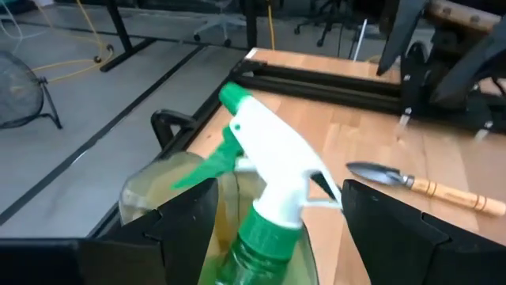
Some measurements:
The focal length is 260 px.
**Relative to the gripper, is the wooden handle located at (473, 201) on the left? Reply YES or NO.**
NO.

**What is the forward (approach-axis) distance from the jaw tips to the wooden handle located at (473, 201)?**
Approximately 15.8 centimeters.

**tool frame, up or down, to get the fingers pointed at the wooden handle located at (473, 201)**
Down.

